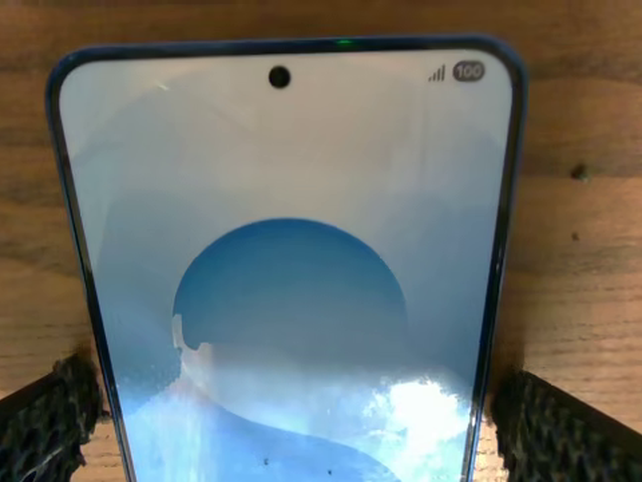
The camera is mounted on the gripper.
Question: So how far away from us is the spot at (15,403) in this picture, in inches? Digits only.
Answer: 2.9

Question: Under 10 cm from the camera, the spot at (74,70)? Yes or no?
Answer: Yes

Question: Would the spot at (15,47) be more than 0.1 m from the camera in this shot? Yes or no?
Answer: No

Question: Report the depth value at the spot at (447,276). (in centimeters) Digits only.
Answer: 8.4

